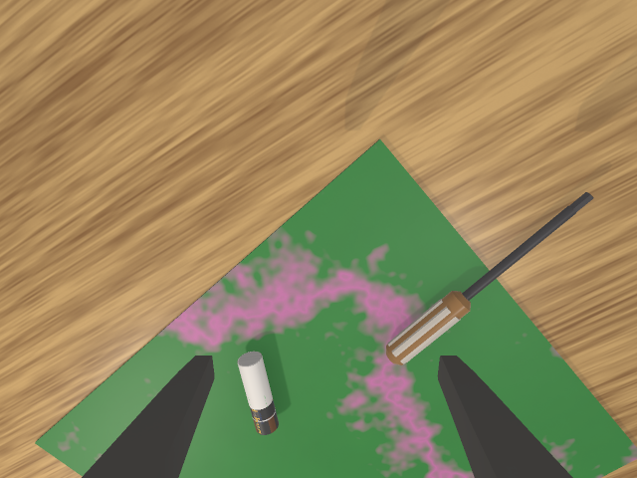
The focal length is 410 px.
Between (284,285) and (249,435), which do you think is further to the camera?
(249,435)

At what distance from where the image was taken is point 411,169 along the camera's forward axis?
0.202 meters

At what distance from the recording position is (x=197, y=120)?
7.74 inches

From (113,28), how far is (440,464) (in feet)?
1.012

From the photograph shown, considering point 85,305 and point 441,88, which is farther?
point 85,305

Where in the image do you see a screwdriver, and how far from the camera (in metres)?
(460,300), 0.210 metres

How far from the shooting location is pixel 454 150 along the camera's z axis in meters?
0.199

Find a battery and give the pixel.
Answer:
[258,392]

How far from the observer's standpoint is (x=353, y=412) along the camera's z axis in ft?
0.828

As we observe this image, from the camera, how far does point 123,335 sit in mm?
239

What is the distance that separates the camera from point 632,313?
22.7 cm

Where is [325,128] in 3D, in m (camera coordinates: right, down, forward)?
(0.004, -0.053, 0.197)

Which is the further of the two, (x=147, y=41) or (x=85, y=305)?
(x=85, y=305)

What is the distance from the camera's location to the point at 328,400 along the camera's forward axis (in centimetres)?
25.0

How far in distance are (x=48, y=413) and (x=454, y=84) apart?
309 mm

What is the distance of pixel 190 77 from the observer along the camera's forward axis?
19.0 centimetres

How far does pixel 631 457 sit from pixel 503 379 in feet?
0.353

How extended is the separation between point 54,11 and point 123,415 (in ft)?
0.745

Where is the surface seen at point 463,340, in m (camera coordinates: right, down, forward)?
(0.083, 0.058, 0.233)
